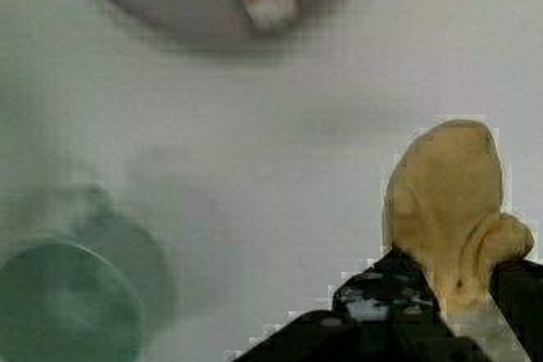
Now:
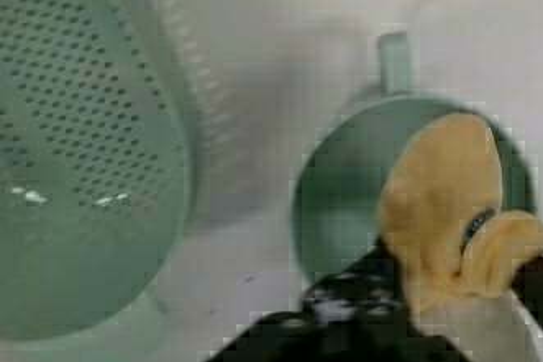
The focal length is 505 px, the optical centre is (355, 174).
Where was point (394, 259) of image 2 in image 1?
on the gripper
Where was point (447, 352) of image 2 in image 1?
on the gripper
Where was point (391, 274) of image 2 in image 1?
on the gripper
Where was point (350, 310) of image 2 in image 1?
on the gripper
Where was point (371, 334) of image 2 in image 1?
on the gripper
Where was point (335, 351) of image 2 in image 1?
on the gripper
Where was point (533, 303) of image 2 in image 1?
on the gripper
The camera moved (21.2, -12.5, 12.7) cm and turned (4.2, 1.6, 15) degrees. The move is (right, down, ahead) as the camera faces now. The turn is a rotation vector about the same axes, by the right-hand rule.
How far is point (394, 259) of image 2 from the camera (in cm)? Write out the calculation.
In image 1: it moves with the camera, so can't triangulate
Depth by eye ≈ 14.6 cm
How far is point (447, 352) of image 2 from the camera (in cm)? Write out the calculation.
In image 1: it moves with the camera, so can't triangulate
Depth by eye ≈ 8.7 cm
